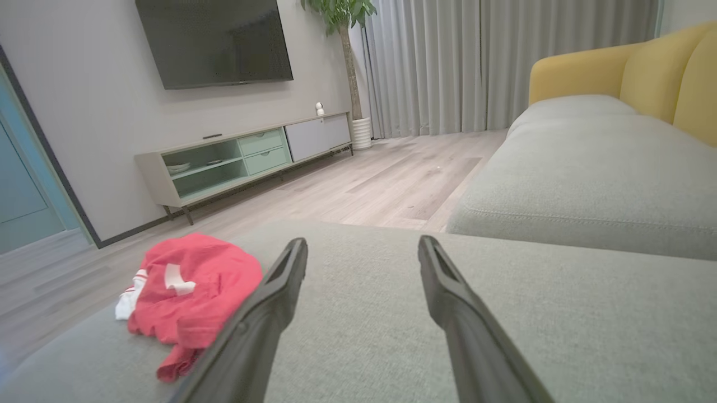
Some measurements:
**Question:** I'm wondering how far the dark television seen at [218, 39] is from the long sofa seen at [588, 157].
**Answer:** 2495 mm

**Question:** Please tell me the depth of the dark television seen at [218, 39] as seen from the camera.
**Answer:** 2065 mm

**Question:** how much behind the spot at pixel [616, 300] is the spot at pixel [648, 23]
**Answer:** 2019 mm

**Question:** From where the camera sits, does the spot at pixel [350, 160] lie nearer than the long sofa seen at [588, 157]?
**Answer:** no

